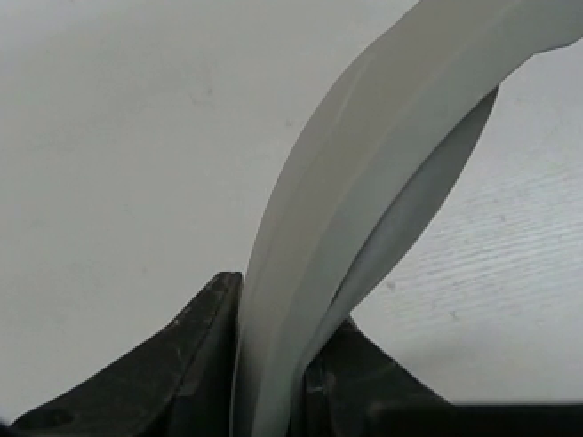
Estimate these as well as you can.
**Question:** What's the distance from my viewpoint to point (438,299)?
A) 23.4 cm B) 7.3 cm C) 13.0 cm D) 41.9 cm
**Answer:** D

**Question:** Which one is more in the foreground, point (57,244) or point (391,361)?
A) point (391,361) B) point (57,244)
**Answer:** A

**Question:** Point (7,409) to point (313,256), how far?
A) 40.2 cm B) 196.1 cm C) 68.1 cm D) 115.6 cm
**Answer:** A

